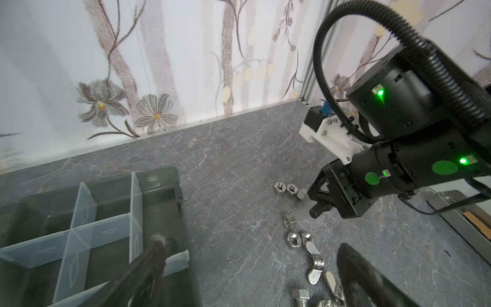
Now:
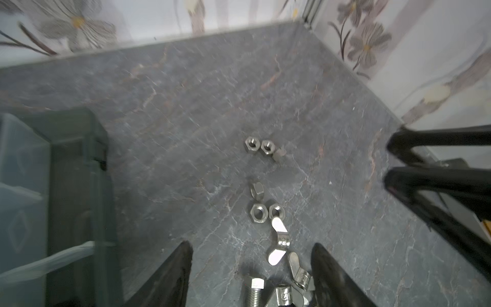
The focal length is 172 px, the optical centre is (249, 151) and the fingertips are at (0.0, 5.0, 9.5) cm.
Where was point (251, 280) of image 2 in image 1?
[298, 291]
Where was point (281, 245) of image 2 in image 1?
[317, 265]
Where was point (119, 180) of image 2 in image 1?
[187, 217]
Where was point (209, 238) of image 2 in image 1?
[258, 261]
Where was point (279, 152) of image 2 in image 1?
[301, 192]
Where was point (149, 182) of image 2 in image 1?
[208, 219]
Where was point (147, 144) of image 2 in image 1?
[204, 191]
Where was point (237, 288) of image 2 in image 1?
[286, 305]
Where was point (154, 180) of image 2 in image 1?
[211, 217]
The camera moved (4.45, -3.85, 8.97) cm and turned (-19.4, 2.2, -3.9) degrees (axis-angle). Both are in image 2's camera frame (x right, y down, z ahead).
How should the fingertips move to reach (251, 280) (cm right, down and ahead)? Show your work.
In image 1: (298, 291)
Lens distortion: small
Without the rotation = (298, 291) rotated by (19.4, -2.2, 3.9) degrees = (277, 214)
Shift in y = 214 - 280 = -66 px
Pixels from centre = 214 - 151 = 63 px
Depth = (focal length · move down - pixels from centre · move ahead) / shift = (172 · (-3.85) - 63 · 8.97) / (-66) = (-662.2 - 565.11) / (-66) = -1227.31 / (-66) = 18.6 cm
Right of the camera ≈ 0.2 cm
Down from the camera ≈ 13.1 cm
From the fingertips = (right, down, depth) - fingertips = (0.2, 13.1, 18.6) - (0.0, 5.0, 9.5) = (0.2, 8.1, 9.1) cm
Would closing now pinch that exact spot? no
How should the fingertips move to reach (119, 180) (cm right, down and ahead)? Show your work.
In image 1: (187, 217)
Lens distortion: small
Without the rotation = (187, 217) rotated by (19.4, -2.2, 3.9) degrees = (181, 152)
Shift in x = 181 - 119 = 62 px
Pixels from centre = 181 - 249 = -68 px
Depth = (focal length · move right - pixels from centre · move ahead) / shift = (172 · 4.45 - (-68) · 8.97) / 62 = (765.4 - (-609.96)) / 62 = 1375.36 / 62 = 22.2 cm
Right of the camera ≈ -16.9 cm
Down from the camera ≈ 3.5 cm
From the fingertips = (right, down, depth) - fingertips = (-16.9, 3.5, 22.2) - (0.0, 5.0, 9.5) = (-16.9, -1.5, 12.7) cm
Would closing now pinch that exact spot? no
